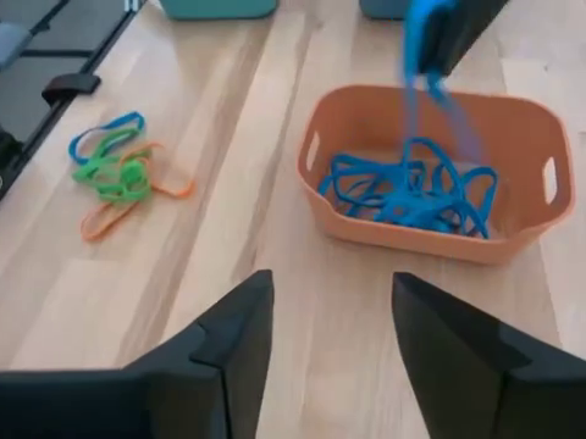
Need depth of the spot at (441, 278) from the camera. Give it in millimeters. I'd say 250 mm.
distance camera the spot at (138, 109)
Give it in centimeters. Around 38 cm.
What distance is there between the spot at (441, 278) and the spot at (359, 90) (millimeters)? About 139 mm.
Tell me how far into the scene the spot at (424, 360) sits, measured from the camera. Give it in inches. Looks like 3 in.
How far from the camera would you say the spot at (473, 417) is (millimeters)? Approximately 67 mm.
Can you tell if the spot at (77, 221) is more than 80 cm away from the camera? no
